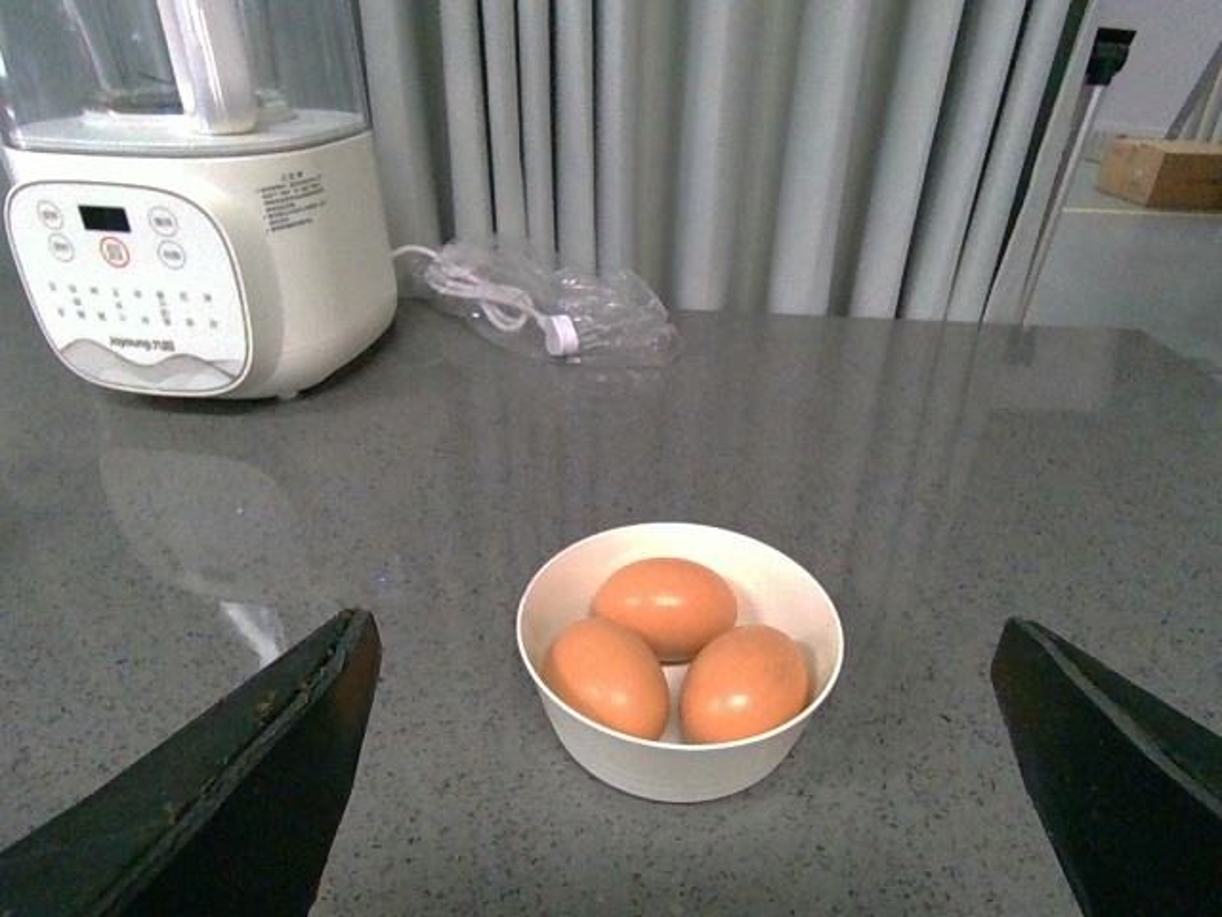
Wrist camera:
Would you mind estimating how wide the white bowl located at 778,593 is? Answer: 114 mm
